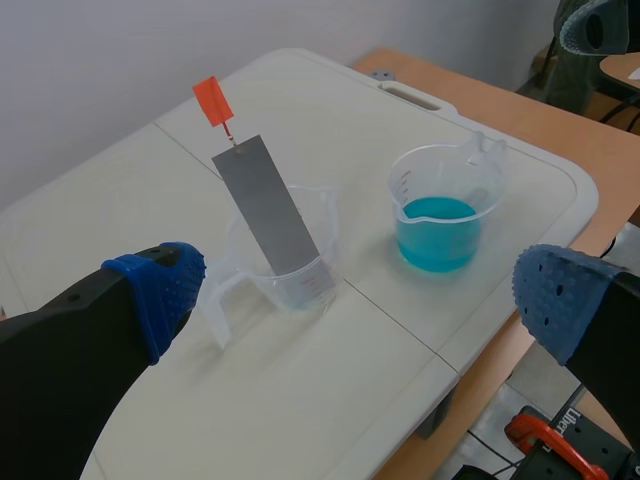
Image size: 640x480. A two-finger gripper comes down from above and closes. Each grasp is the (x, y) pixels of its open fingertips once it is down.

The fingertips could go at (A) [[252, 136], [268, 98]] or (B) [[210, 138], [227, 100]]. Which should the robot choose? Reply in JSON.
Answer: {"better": "B", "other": "misses"}

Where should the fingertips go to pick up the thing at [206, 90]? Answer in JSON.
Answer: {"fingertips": [[187, 121], [250, 115]]}

